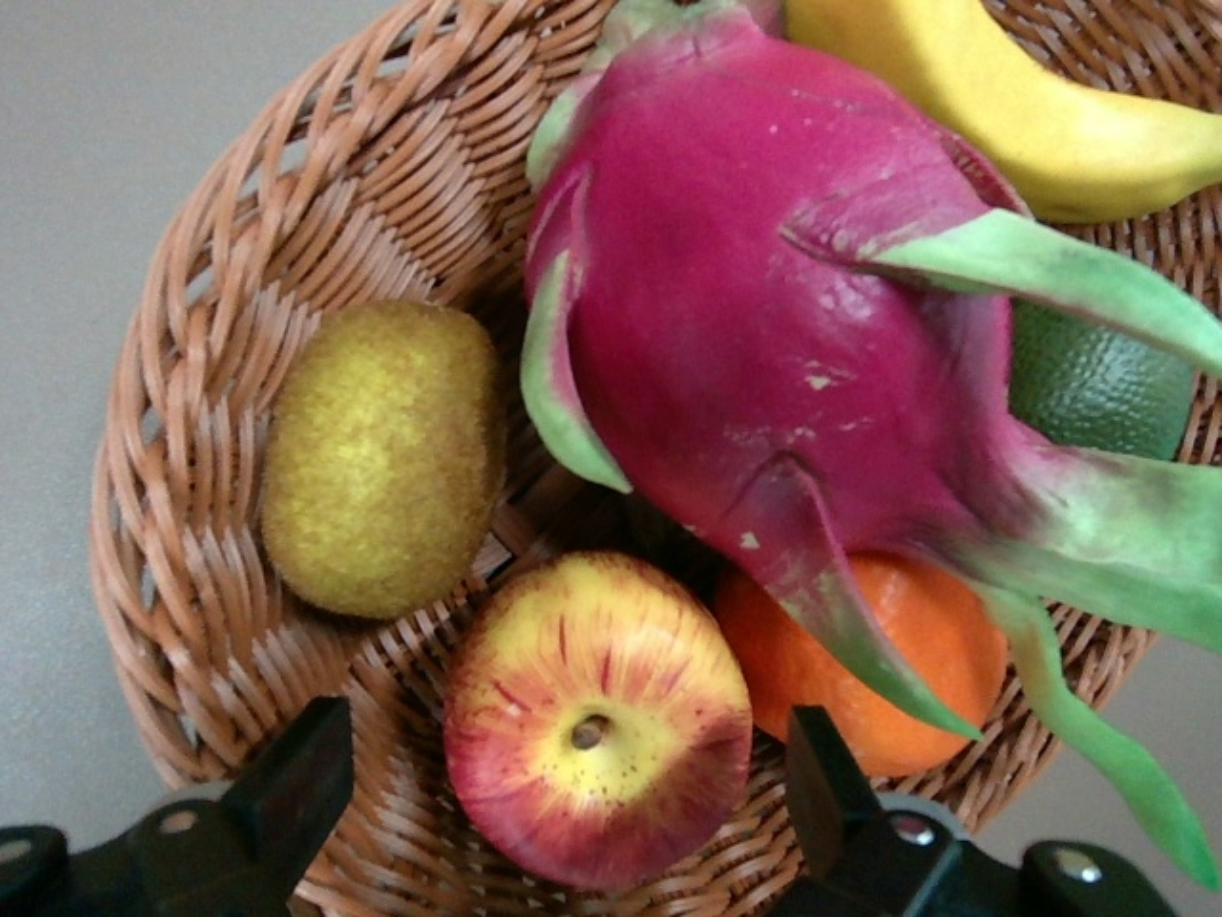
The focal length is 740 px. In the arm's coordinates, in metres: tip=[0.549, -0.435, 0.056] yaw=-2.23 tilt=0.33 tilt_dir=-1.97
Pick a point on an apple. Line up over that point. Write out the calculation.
Apple: at (596, 719)
Spot straight below the gripper: (570, 746)
Gap right in the picture: about 0.004 m
Gap up in the picture: about 0.007 m
Picture right, in the arm's axes = (cos(yaw), sin(yaw)) = (cos(-2.23), sin(-2.23)) = (-0.612, -0.790)
Picture up, in the arm's axes = (-sin(yaw), cos(yaw)) = (0.790, -0.612)
Move = gap right * picture right + gap up * picture up = 0.004 * (-0.612, -0.790) + 0.007 * (0.790, -0.612) = (0.003, -0.007) m
Goal = tip + move = (0.549, -0.435) + (0.003, -0.007) = (0.552, -0.442) m
Distance to move = sqrt(0.003^2 + (-0.007)^2) = 0.008 m
Lined up before the move (within 0.02 m)? 0.008 < 0.02, so yes
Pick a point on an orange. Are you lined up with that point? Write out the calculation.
Orange: at (930, 635)
Spot straight below the gripper: (570, 746)
Gap right in the picture: about 0.080 m
Gap up in the picture: about 0.022 m
Picture right, in the arm's axes = (cos(yaw), sin(yaw)) = (cos(-2.23), sin(-2.23)) = (-0.612, -0.790)
Picture up, in the arm's axes = (-sin(yaw), cos(yaw)) = (0.790, -0.612)
Move = gap right * picture right + gap up * picture up = 0.080 * (-0.612, -0.790) + 0.022 * (0.790, -0.612) = (-0.032, -0.077) m
Goal = tip + move = (0.549, -0.435) + (-0.032, -0.077) = (0.517, -0.512) m
Distance to move = sqrt((-0.032)^2 + (-0.077)^2) = 0.083 m
Lined up (within 0.02 m)? 0.083 >= 0.02, so no
